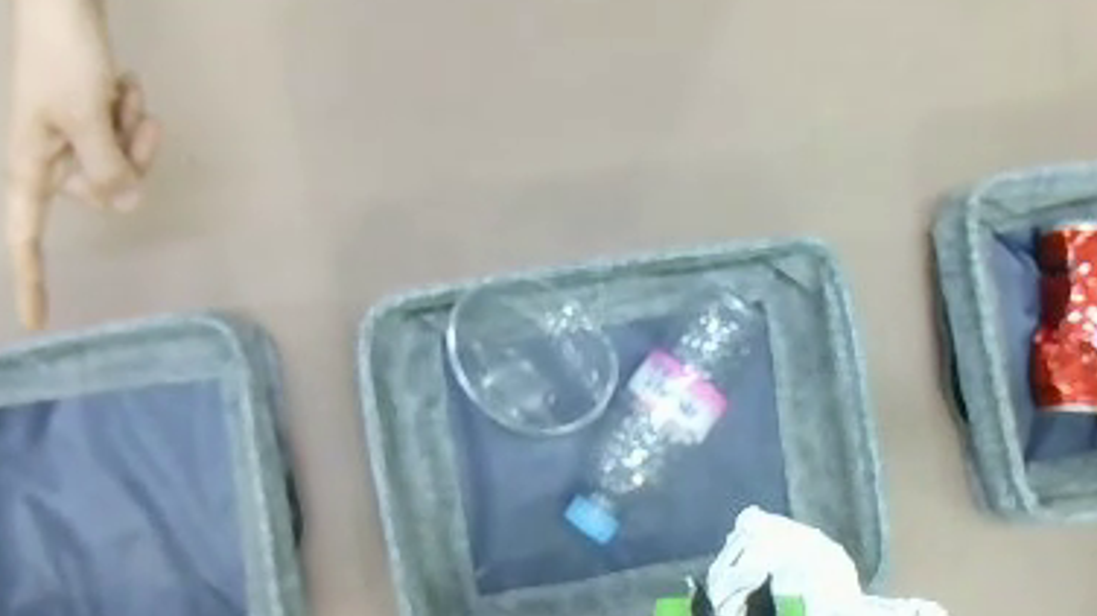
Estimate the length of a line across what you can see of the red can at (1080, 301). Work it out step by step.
Physical size ≈ 12.3 cm
Edges: (1080, 223), (1080, 413)
Size in the image = 413 - 223 = 190 px
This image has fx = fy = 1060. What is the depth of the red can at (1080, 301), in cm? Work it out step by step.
Distance from the camera = focal length × physical size / size in the image = 1060 × 12.3 / 190 = 68.6 cm
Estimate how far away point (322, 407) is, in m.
0.656
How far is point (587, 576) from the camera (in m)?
0.665
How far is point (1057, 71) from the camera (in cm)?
70.5
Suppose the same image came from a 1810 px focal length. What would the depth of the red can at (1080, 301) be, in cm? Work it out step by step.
Distance from the camera = focal length × physical size / size in the image = 1810 × 12.3 / 190 = 117.2 cm
